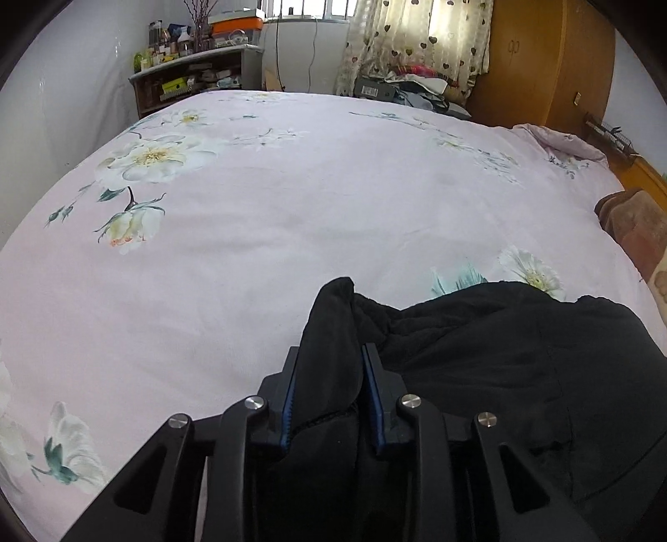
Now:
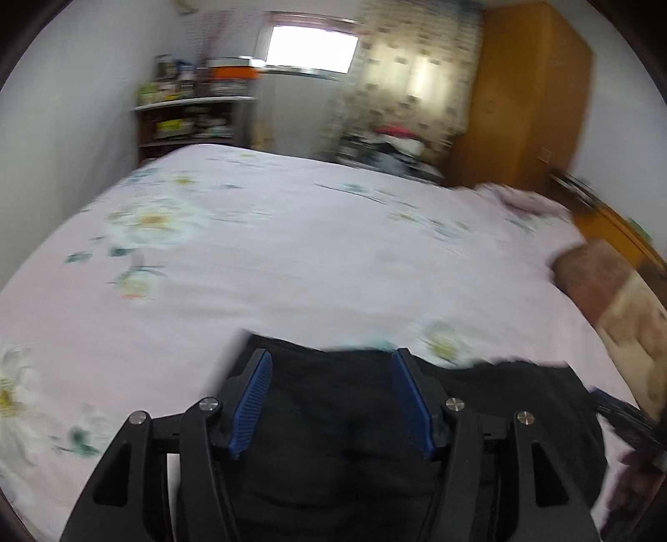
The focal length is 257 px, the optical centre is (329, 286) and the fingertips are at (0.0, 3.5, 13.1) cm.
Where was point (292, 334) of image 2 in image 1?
[355, 268]
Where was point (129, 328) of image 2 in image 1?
[114, 284]
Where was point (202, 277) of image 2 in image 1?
[217, 204]
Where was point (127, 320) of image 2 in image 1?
[115, 273]
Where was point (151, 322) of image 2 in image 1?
[148, 269]
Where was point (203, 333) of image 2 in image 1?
[223, 274]
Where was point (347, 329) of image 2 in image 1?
[427, 257]
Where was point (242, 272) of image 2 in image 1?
[273, 192]
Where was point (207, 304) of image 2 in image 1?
[226, 234]
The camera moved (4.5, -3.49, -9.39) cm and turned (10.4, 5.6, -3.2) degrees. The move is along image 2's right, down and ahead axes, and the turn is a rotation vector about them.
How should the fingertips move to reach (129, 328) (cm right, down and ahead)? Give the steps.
Same point in image 1: (114, 284)
Lens distortion: too large to triangulate
Estimated depth ~ 22.9 cm
Right of the camera ~ -23.4 cm
Down from the camera ~ 4.9 cm
From the fingertips = (right, down, depth) - fingertips = (-23.4, 4.9, 22.9) - (0.0, 3.5, 13.1) = (-23.4, 1.4, 9.8) cm
Between the fingers? no
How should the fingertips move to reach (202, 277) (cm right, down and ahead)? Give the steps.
Same point in image 1: (217, 204)
Lens distortion: too large to triangulate
Estimated depth ~ 32.3 cm
Right of the camera ~ -17.5 cm
Down from the camera ~ -1.2 cm
From the fingertips = (right, down, depth) - fingertips = (-17.5, -1.2, 32.3) - (0.0, 3.5, 13.1) = (-17.5, -4.7, 19.2) cm
Between the fingers? no
